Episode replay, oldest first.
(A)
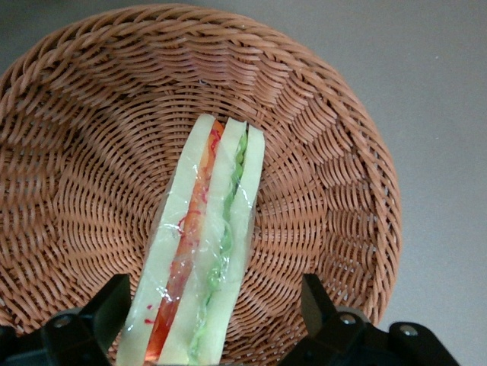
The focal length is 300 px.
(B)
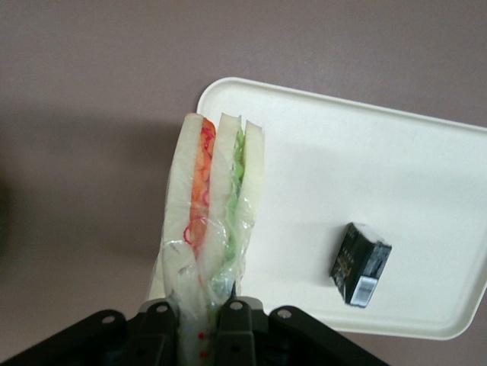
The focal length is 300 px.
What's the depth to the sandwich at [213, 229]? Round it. 14 centimetres
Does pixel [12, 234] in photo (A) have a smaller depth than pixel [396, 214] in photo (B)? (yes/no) Yes
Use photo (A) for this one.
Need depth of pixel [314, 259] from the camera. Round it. 24 centimetres
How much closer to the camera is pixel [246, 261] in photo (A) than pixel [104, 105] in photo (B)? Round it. 13 centimetres
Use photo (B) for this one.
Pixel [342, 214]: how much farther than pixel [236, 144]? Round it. 16 centimetres
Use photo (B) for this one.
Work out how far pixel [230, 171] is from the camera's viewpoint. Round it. 16 centimetres
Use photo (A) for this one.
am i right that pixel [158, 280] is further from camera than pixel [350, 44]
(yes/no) No
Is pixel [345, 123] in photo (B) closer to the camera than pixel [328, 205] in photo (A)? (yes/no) No
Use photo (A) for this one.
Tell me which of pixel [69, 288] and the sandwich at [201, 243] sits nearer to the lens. The sandwich at [201, 243]
